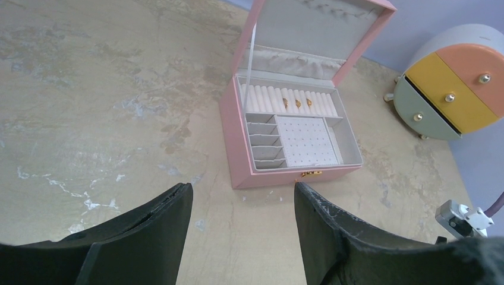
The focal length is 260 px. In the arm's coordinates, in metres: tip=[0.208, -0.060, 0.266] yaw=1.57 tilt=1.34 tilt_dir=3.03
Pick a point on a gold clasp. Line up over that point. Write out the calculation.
Gold clasp: at (317, 172)
Spot straight below the gripper: (174, 241)
Error right in the image ≈ 0.203 m
Error up in the image ≈ 0.108 m
Image right, in the arm's axes = (cos(yaw), sin(yaw)) = (cos(1.57), sin(1.57)) = (0.001, 1.000)
Image up, in the arm's axes = (-sin(yaw), cos(yaw)) = (-1.000, 0.001)
Move = error right · image right + error up · image up = 0.203 · (0.001, 1.000) + 0.108 · (-1.000, 0.001) = (-0.108, 0.203) m
New position = tip + move = (0.208, -0.060) + (-0.108, 0.203) = (0.100, 0.143) m
Distance to move = √((-0.108)² + 0.203²) = 0.230 m
Lined up before the move (within 0.02 m)? 0.230 ≥ 0.02, so no
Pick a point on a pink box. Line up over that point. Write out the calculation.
Pink box: at (306, 38)
Spot straight below the gripper: (174, 241)
Error right in the image ≈ 0.147 m
Error up in the image ≈ 0.307 m
Image right, in the arm's axes = (cos(yaw), sin(yaw)) = (cos(1.57), sin(1.57)) = (0.001, 1.000)
Image up, in the arm's axes = (-sin(yaw), cos(yaw)) = (-1.000, 0.001)
Move = error right · image right + error up · image up = 0.147 · (0.001, 1.000) + 0.307 · (-1.000, 0.001) = (-0.307, 0.147) m
New position = tip + move = (0.208, -0.060) + (-0.307, 0.147) = (-0.099, 0.087) m
Distance to move = √((-0.307)² + 0.147²) = 0.340 m
Lined up before the move (within 0.02 m)? 0.340 ≥ 0.02, so no
